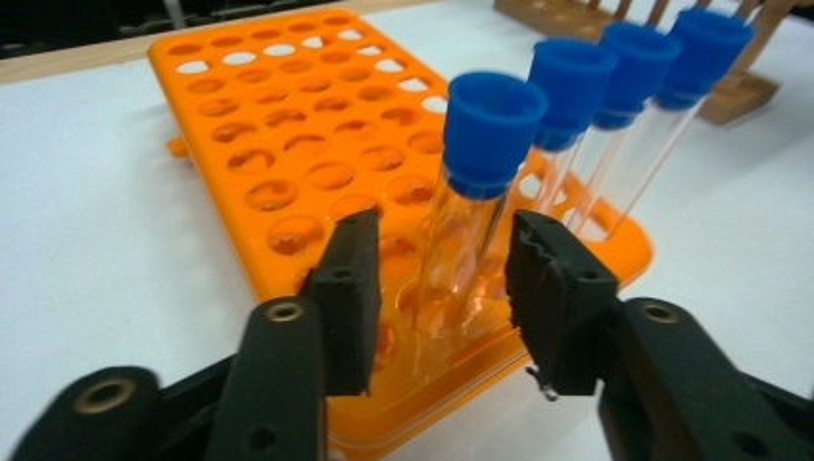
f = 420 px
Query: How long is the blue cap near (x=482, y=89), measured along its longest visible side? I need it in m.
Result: Measured along its longest side, the blue cap near (x=482, y=89) is about 0.021 meters.
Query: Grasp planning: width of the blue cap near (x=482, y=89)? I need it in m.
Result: The blue cap near (x=482, y=89) measures 0.015 meters across.
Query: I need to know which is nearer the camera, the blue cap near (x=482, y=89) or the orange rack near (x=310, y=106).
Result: Comparing the blue cap near (x=482, y=89) with the orange rack near (x=310, y=106), the nearer to the camera is the blue cap.
